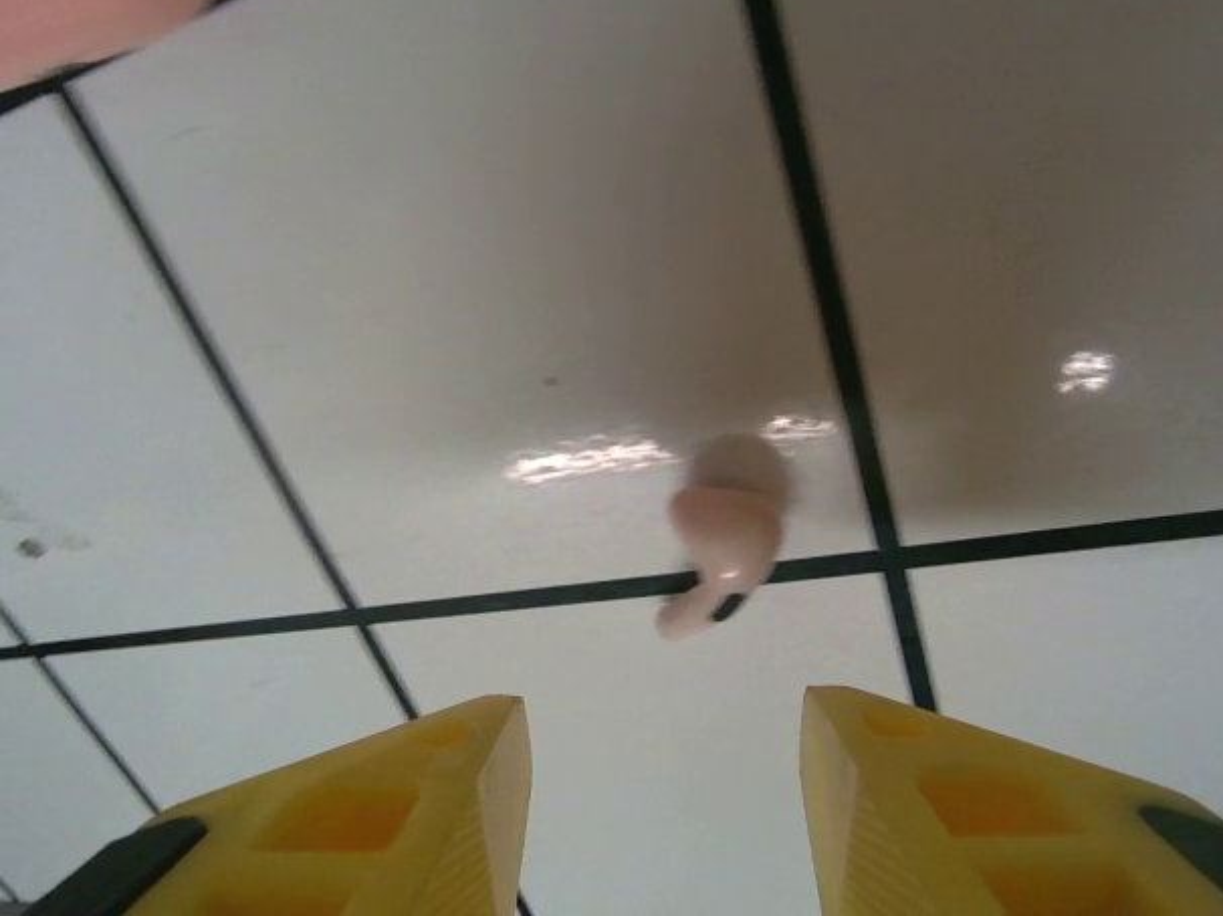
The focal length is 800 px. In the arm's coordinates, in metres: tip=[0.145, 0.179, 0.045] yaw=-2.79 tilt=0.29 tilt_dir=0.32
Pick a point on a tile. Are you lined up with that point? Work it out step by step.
Tile: pixel (1052, 138)
Where the gripper would land: (719, 580)
Offset right in the picture ≈ 0.035 m
Offset up in the picture ≈ 0.062 m
Picture right, in the arm's axes = (cos(yaw), sin(yaw)) = (cos(-2.79), sin(-2.79)) = (-0.939, -0.344)
Picture up, in the arm's axes = (-sin(yaw), cos(yaw)) = (0.344, -0.939)
Move = offset right × picture right + offset up × picture up = 0.035 × (-0.939, -0.344) + 0.062 × (0.344, -0.939) = (-0.012, -0.070) m
Target = tip + move = (0.145, 0.179) + (-0.012, -0.070) = (0.133, 0.109) m
Distance to move = √((-0.012)² + (-0.070)²) = 0.071 m
Lined up (within 0.02 m)? 0.071 ≥ 0.02, so no
